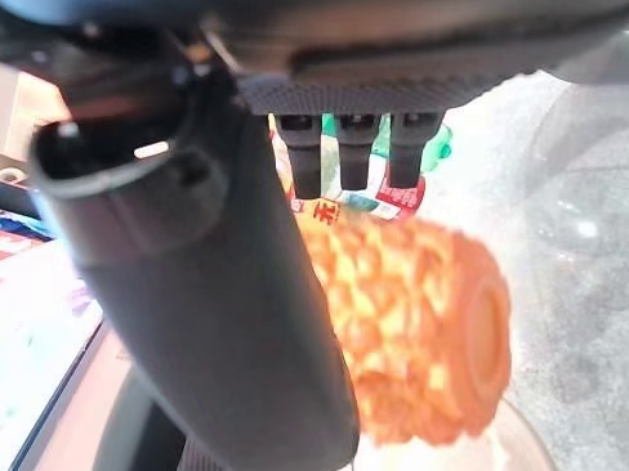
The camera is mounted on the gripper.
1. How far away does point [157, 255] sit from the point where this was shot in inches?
Looks like 2.0 inches.
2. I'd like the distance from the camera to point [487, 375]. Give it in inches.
Maybe 5.4 inches.
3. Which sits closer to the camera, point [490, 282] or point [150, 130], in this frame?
Point [150, 130] is closer.
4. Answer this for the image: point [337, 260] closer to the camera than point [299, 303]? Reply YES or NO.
NO.
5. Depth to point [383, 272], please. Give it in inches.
Depth: 4.7 inches.
